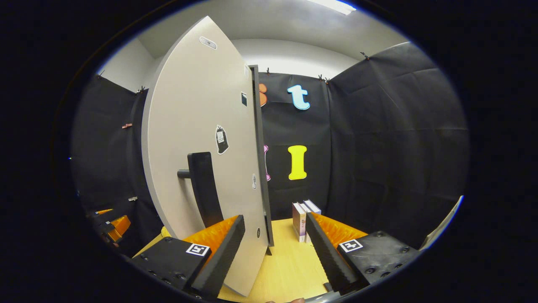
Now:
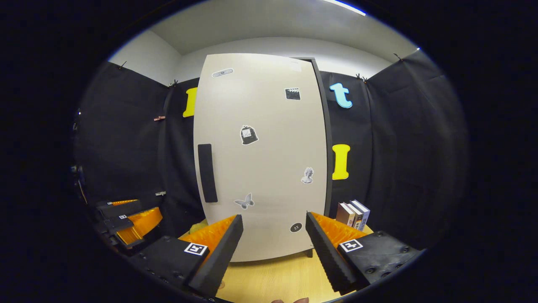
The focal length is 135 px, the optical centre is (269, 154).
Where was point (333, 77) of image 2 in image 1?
[293, 79]
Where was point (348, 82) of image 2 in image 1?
[309, 83]
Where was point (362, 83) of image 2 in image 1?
[323, 84]
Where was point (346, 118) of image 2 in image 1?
[302, 119]
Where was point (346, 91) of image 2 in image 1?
[305, 92]
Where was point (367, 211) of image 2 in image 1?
[318, 211]
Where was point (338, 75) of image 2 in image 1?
[298, 77]
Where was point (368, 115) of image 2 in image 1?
[327, 116]
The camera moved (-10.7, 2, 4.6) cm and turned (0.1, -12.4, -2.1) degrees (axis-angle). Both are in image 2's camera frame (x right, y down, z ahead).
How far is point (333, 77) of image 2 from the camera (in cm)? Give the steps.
Match in image 1: (293, 79)
Lens distortion: too large to triangulate
Depth: about 89.0 cm
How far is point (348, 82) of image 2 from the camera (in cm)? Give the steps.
Match in image 1: (309, 83)
Lens distortion: too large to triangulate
Depth: about 88.3 cm
